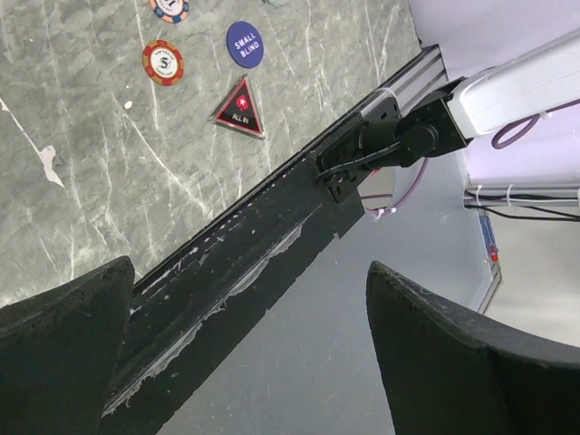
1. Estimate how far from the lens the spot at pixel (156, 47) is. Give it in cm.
Its depth is about 34.4cm.
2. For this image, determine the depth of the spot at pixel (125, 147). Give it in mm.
The depth is 331mm.
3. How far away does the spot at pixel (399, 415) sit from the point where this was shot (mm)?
Roughly 114mm.
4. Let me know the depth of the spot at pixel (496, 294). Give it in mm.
About 1047mm from the camera.
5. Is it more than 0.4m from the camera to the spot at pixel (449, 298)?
Yes.
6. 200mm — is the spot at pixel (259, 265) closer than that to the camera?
No.
